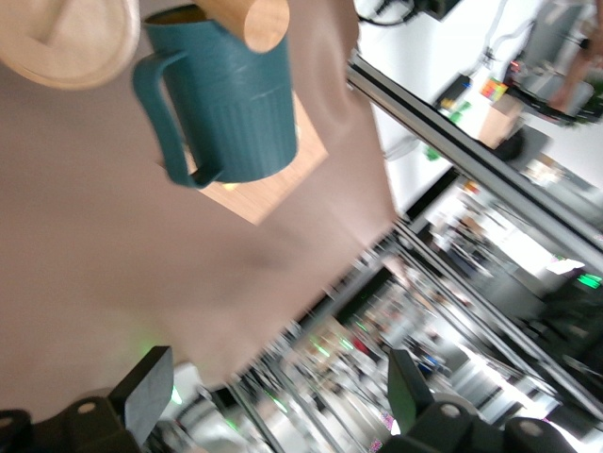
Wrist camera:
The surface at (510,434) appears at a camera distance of 10 cm.
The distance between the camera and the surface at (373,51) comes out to 73 cm.
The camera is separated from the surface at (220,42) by 17 cm.
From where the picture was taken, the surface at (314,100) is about 71 cm away.
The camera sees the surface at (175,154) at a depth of 20 cm.
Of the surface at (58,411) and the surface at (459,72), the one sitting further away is the surface at (459,72).
